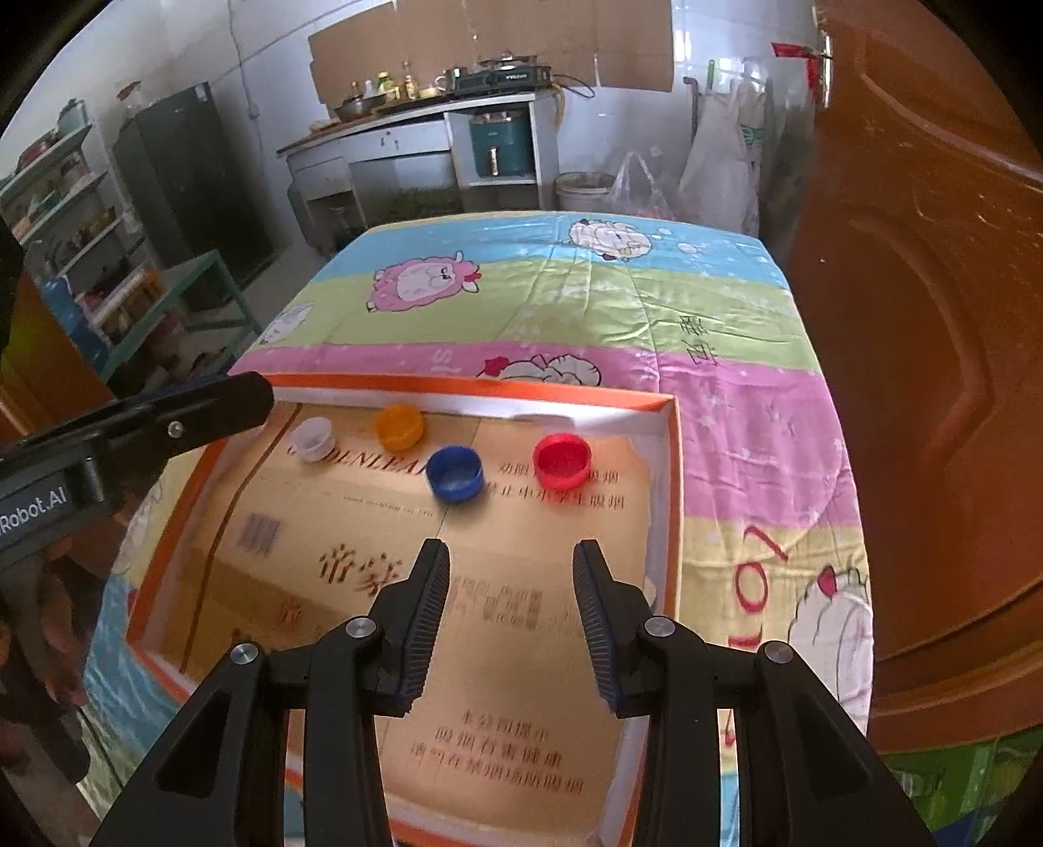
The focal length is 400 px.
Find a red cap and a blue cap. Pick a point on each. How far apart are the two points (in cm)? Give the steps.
Red cap: pixel (562, 454), depth ≈ 21.5 cm
Blue cap: pixel (454, 477), depth ≈ 21.2 cm
Offset in the image plane ≈ 5.9 cm
Depth offset = 21.5 − 21.2 = 0.3 cm
Total distance = √(offset in the image plane² + depth offset²) = √(5.9² + 0.3²) = 5.9 cm
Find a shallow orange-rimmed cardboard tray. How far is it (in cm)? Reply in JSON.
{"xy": [273, 548], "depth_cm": 19.9}
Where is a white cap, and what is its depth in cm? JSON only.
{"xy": [313, 439], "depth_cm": 23.9}
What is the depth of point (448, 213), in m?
1.512
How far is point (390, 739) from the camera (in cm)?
14.3
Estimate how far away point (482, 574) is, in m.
0.184
